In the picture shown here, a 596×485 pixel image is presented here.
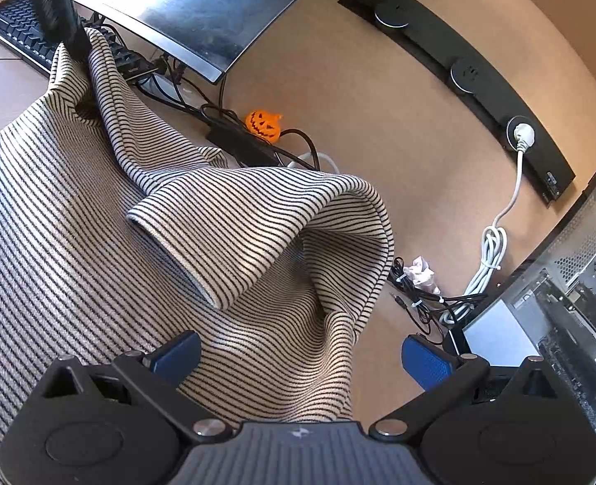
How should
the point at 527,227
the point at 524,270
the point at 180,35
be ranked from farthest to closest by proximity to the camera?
1. the point at 527,227
2. the point at 524,270
3. the point at 180,35

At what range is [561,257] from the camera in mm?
348

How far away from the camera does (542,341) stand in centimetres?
39.3

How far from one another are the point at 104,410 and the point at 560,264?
0.55 metres

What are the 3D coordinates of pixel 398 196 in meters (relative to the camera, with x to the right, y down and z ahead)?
(0.158, -0.073, 0.464)

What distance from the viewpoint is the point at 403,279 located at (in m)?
0.46

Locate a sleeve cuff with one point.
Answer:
(223,236)

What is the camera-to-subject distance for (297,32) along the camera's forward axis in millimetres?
410

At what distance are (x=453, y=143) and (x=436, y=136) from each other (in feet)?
0.10

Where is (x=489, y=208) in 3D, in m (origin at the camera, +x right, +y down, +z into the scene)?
(0.314, -0.062, 0.437)

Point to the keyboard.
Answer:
(20,29)

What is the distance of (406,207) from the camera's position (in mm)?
467

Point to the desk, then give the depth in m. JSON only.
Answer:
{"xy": [380, 108], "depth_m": 0.427}

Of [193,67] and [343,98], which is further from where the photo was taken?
[343,98]

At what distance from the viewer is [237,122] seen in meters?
0.44

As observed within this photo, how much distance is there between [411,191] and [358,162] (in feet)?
0.31

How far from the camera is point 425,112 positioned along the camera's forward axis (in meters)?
0.41

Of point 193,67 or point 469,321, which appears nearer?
point 193,67

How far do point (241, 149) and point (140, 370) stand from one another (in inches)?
15.10

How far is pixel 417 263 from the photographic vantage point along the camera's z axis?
0.48 meters
